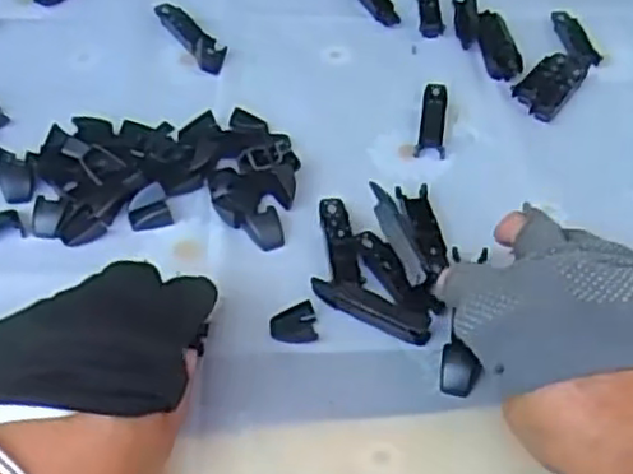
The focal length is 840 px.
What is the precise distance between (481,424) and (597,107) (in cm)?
25.1

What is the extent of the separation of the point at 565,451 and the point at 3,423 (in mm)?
215

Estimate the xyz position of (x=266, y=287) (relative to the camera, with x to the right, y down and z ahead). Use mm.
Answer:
(-26, 26, 430)

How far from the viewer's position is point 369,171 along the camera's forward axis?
0.491m

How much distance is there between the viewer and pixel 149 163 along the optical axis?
1.571 ft

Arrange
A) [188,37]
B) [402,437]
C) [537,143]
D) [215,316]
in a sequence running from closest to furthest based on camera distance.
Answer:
1. [402,437]
2. [215,316]
3. [537,143]
4. [188,37]

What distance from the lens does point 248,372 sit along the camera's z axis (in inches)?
15.72

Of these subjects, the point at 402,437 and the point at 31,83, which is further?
the point at 31,83

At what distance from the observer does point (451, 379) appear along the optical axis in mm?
395

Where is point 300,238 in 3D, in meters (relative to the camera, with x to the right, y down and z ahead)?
(-0.009, 0.001, 0.453)

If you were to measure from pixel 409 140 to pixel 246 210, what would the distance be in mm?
115

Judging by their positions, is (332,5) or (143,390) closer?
(143,390)

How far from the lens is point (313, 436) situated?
0.380m

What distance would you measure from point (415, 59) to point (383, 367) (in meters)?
0.250

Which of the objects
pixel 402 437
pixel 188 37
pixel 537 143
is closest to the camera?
pixel 402 437

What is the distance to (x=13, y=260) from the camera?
440 millimetres

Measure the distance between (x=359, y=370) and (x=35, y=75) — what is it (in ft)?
0.967

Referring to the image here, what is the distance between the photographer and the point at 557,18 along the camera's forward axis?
59.2 cm

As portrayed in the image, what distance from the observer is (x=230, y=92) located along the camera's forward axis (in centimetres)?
54.0

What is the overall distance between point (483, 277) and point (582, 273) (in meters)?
0.044

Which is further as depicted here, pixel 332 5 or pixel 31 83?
pixel 332 5

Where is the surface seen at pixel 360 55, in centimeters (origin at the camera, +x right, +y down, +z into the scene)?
(3.0, -12.5, 57.2)

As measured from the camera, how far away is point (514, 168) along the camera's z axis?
1.625 feet
